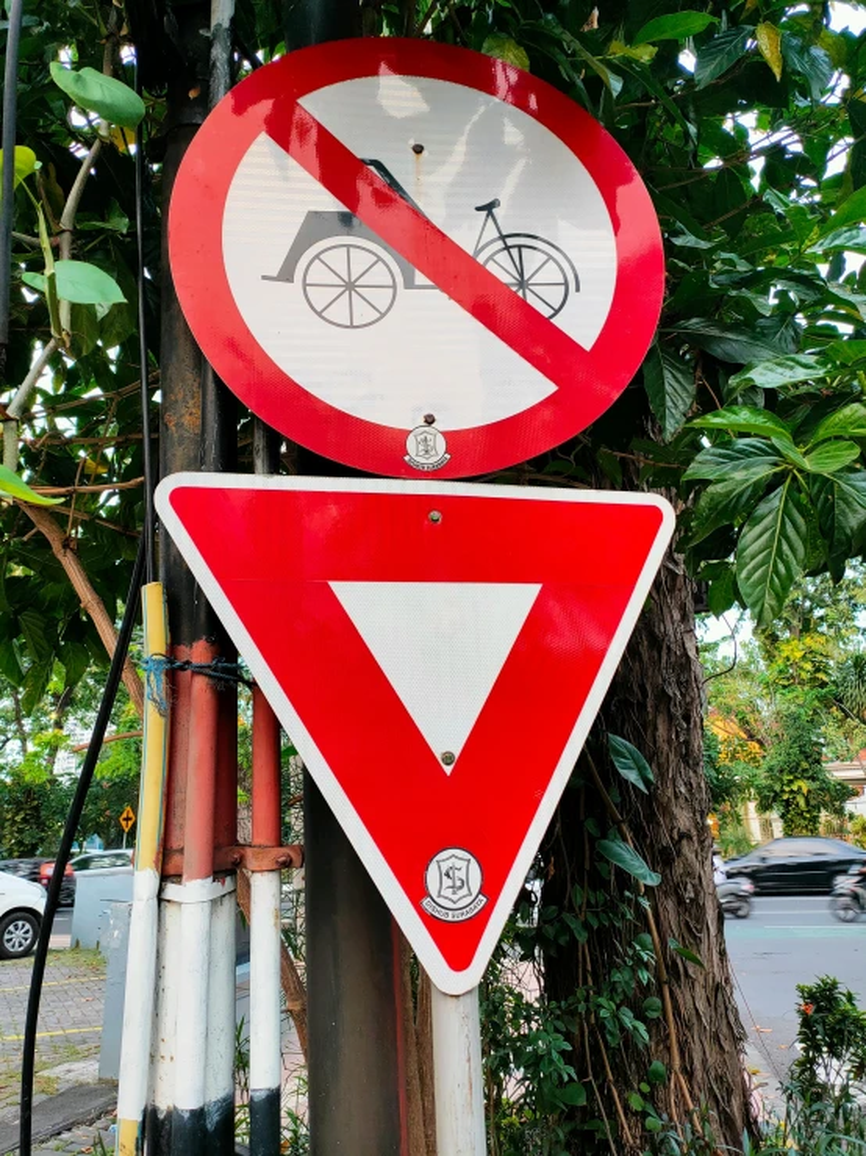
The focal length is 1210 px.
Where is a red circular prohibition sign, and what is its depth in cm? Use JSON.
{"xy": [422, 249], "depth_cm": 146.5}
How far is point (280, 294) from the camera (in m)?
1.42
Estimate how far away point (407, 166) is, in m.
1.50
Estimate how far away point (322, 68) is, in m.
1.52
